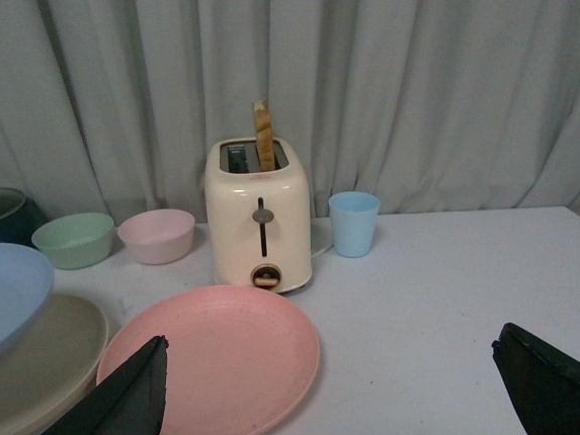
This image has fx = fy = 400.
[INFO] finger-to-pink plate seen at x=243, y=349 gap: 14.9in
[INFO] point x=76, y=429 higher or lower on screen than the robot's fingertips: lower
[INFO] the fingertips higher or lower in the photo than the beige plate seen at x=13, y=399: higher
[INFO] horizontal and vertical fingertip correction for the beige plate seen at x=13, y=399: left 11.3in, down 10.7in
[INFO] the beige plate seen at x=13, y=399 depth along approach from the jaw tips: 7.9in
